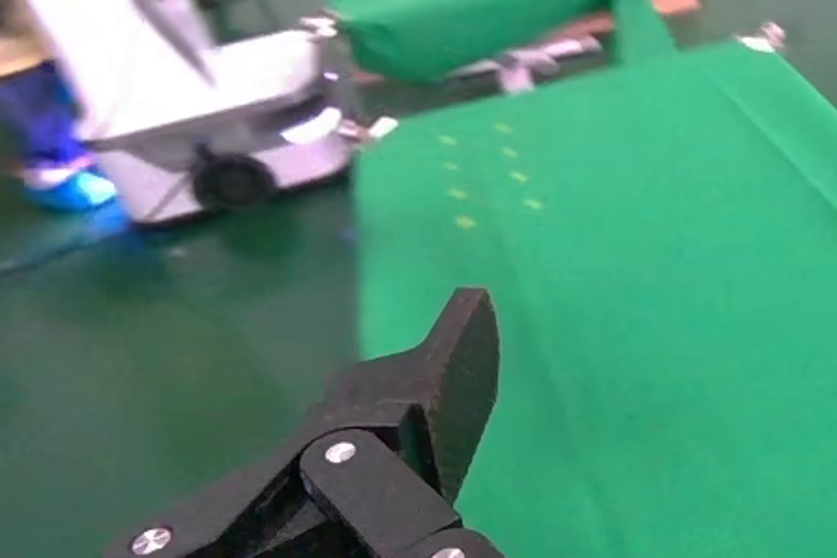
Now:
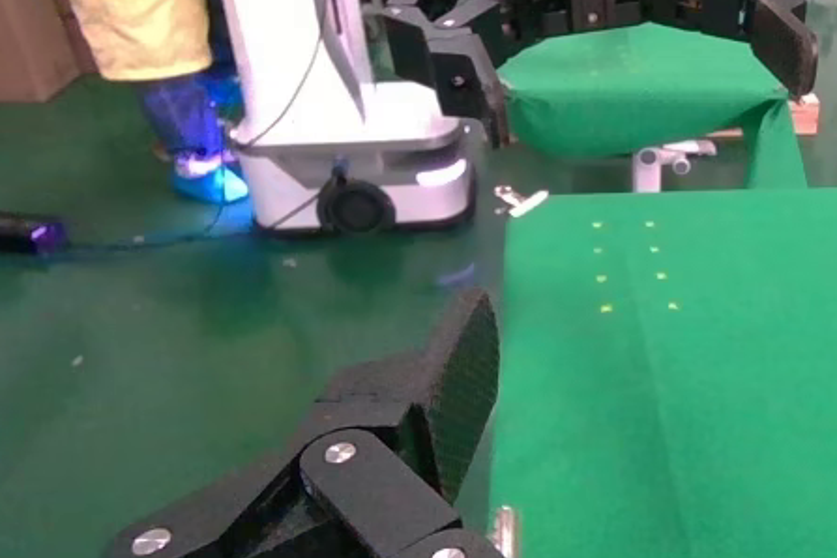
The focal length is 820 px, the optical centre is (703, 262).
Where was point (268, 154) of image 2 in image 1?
[119, 145]
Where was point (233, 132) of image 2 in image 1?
[76, 128]
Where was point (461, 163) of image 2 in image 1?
[332, 112]
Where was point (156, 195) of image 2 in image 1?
[18, 214]
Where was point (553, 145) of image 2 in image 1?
[403, 69]
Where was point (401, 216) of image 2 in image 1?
[284, 180]
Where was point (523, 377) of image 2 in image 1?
[384, 311]
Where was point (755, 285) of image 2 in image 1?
[617, 167]
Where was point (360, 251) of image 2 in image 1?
[251, 225]
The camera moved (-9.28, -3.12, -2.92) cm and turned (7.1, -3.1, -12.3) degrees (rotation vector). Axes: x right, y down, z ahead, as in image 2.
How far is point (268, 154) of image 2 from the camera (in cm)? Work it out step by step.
In image 1: (119, 145)
Lens distortion: small
Without the rotation = (119, 145) rotated by (-7.1, 3.1, 12.3) degrees = (218, 139)
Parallax in x = 218 - 268 = -50 px
Pixels from centre = 218 - 703 = -485 px
Depth = (focal length · move right - pixels from centre · move ahead) / parallax = (820 · (-9.28) - (-485) · (-2.92)) / (-50) = (-7609.6 - 1416.2) / (-50) = -9025.8 / (-50) = 180.5 cm
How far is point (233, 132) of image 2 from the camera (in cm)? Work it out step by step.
In image 1: (76, 128)
Lens distortion: too large to triangulate
Estimated depth ≈ 181.6 cm
